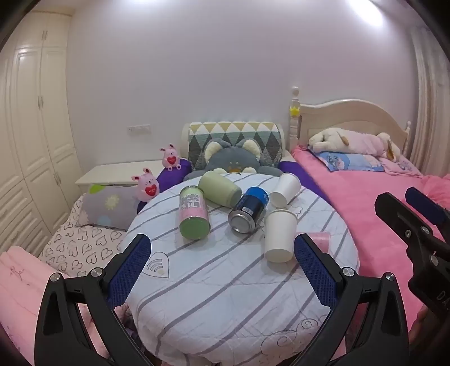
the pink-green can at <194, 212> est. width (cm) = 6.2
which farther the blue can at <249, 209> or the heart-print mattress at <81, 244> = heart-print mattress
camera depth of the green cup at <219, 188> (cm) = 45.6
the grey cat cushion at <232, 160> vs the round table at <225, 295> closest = round table
